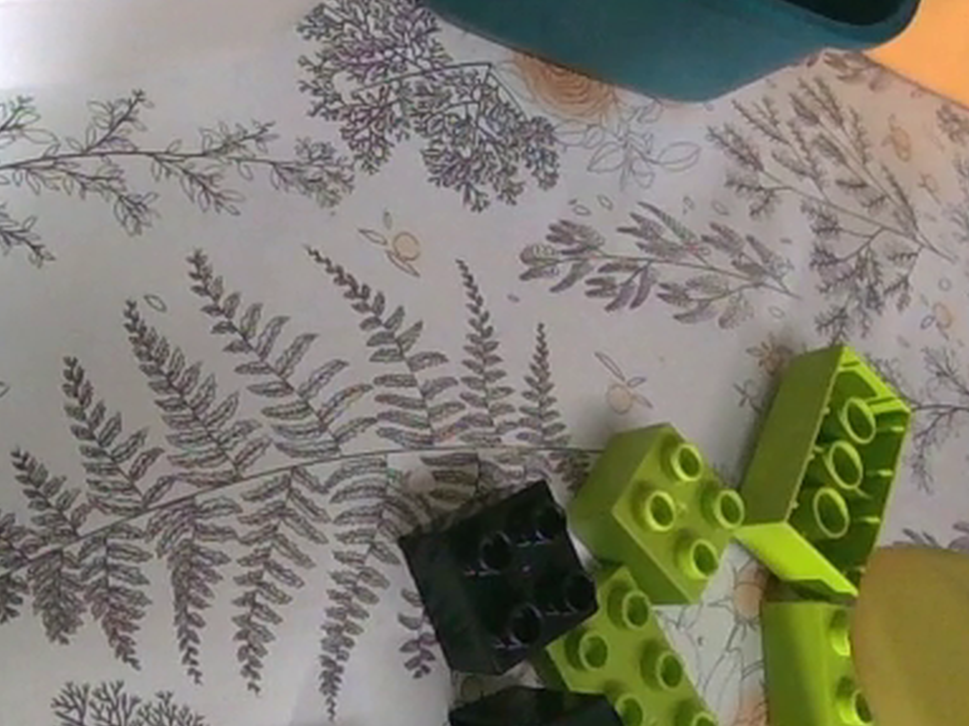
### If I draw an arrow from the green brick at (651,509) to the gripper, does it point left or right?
left

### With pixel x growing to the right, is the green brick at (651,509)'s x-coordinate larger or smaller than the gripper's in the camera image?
larger

